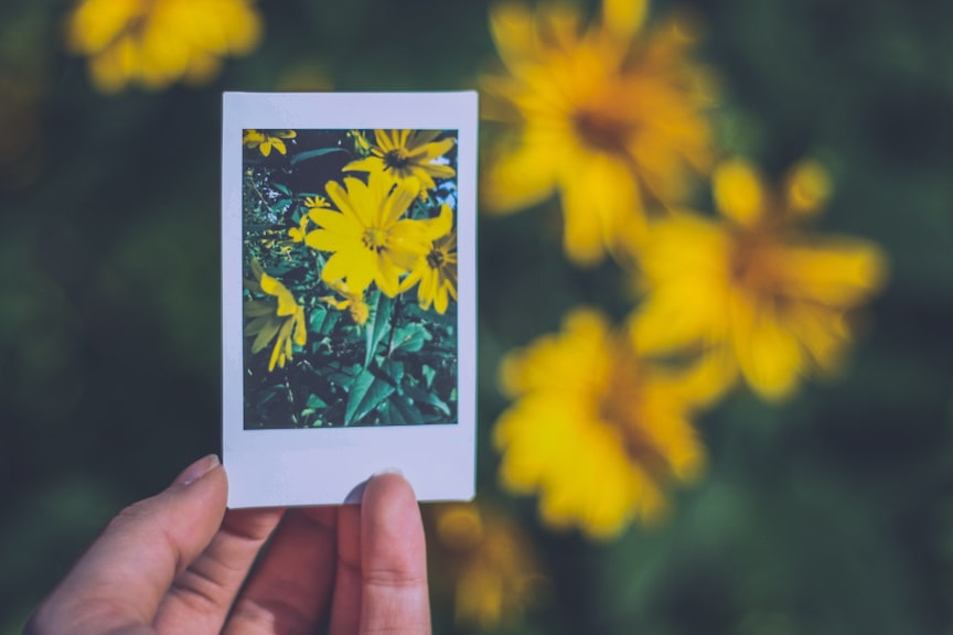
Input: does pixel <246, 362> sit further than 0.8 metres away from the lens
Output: nope
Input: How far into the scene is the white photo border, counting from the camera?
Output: Looking through the camera, the white photo border is about 0.327 metres away.
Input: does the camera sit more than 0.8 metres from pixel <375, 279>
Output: nope
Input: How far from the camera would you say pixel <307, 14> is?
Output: In this image, the depth of pixel <307, 14> is roughly 0.330 metres.
